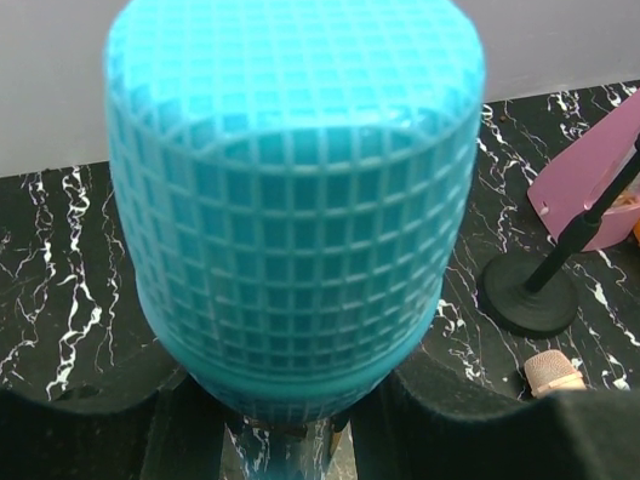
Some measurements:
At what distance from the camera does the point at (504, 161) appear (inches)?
27.1 inches

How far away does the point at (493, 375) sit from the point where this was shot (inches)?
20.0 inches

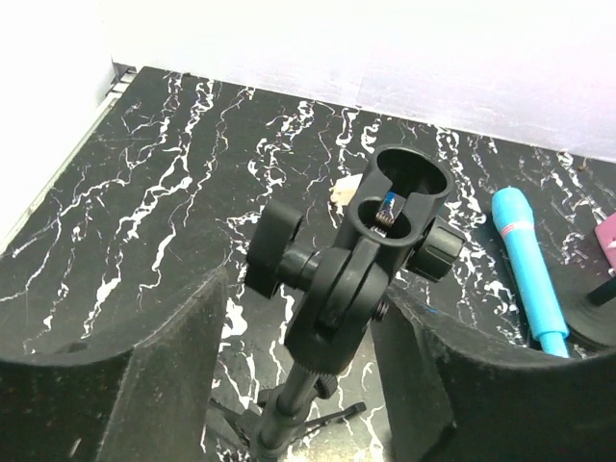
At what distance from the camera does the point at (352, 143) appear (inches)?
22.4 inches

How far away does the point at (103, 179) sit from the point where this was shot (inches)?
17.6 inches

